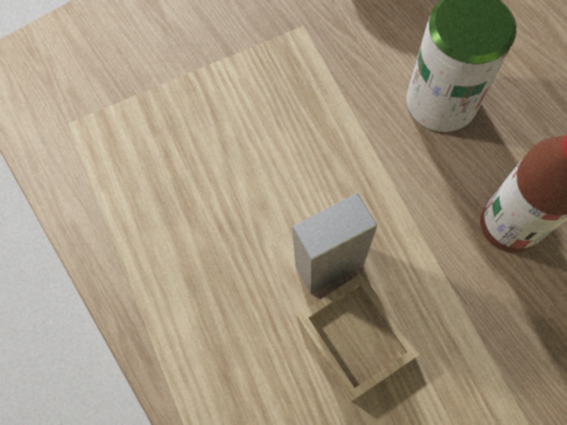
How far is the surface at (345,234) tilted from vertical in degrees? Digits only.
89
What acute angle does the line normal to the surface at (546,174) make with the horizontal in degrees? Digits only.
22
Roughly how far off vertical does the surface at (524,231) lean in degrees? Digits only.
0
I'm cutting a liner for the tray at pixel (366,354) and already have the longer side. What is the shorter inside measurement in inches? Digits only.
2
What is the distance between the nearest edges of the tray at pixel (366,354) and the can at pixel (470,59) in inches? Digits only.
6
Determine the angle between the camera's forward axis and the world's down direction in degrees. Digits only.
19
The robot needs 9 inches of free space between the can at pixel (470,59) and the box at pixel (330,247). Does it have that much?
No.
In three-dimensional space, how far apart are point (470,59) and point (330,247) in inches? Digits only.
7
